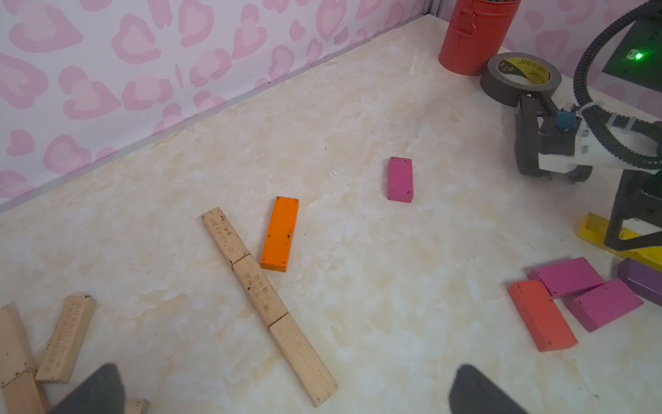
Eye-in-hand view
Pixel column 461, row 121 is at a depth of 54.7 cm.
A string stretched from pixel column 628, row 58 to pixel column 460, row 149 would measure 23.7 cm.
The nearer to the camera, of pixel column 395, row 204 and pixel column 628, row 58, is pixel column 628, row 58.
